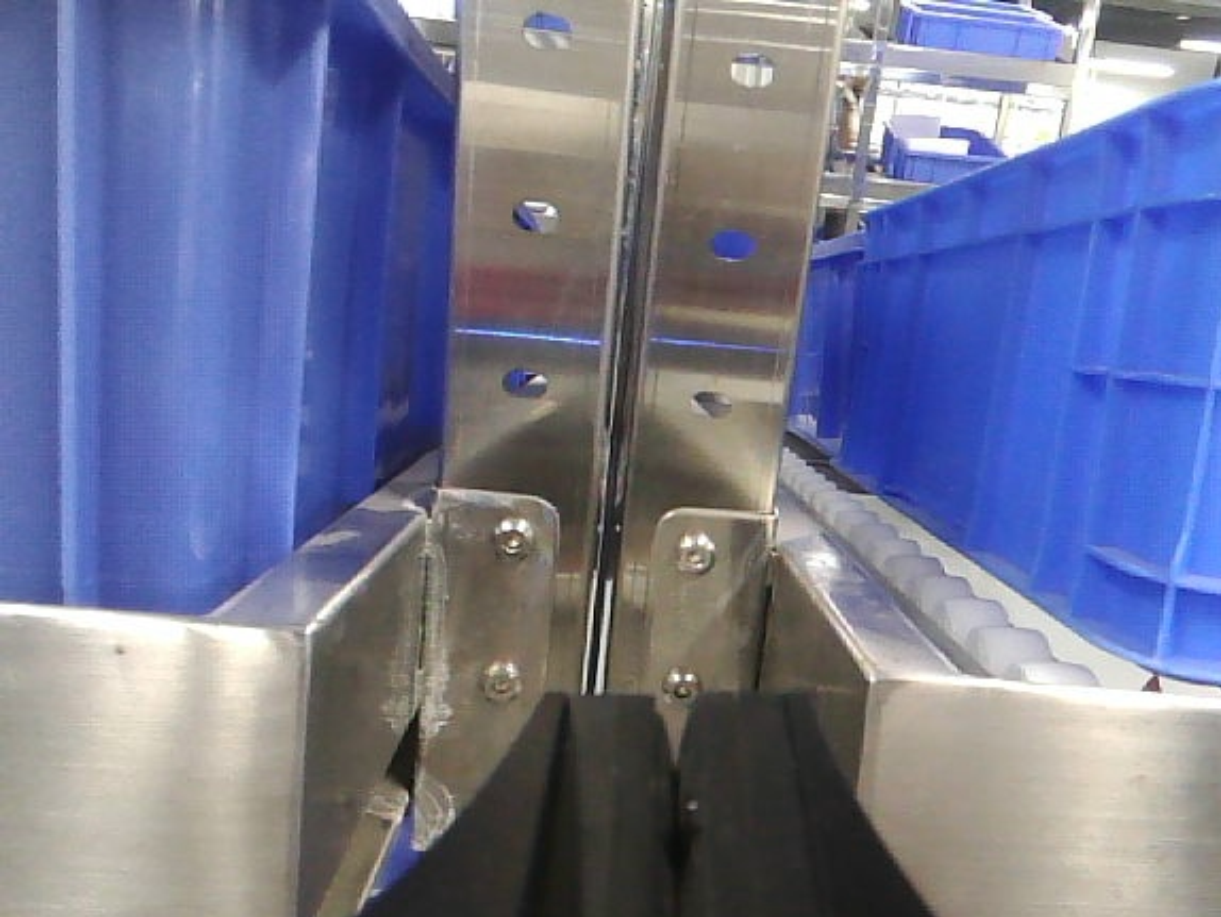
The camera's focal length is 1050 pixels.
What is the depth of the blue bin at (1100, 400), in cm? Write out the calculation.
Actual size ≈ 15.2 cm
Endpoints: (1100, 126), (1100, 641)
Size in pixels = 641 - 126 = 515 px
Distance = focal length * actual size / size in pixels = 1050 * 15.2 / 515 = 31.0 cm
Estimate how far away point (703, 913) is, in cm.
7.3
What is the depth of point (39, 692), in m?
0.192
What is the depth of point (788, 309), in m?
0.311
